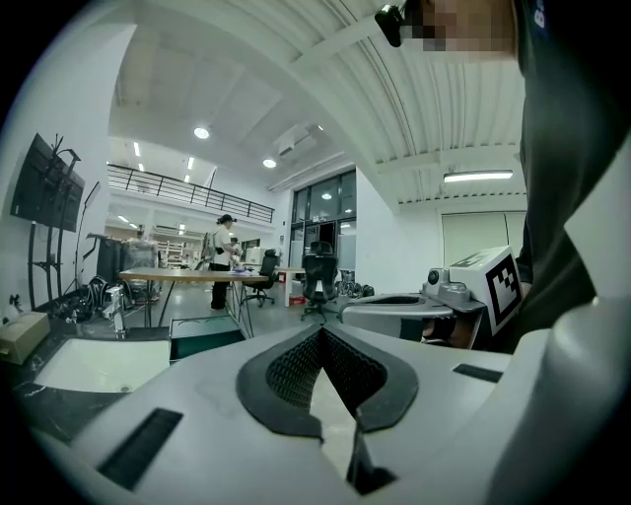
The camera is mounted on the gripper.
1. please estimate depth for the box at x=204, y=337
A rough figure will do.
Around 0.4 meters.
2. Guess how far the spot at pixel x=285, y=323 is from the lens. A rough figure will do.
About 2.0 meters.
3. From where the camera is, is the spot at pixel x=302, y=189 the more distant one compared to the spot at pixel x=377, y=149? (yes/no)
Yes
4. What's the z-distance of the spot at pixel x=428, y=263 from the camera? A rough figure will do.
The spot at pixel x=428, y=263 sits about 3.2 meters away.
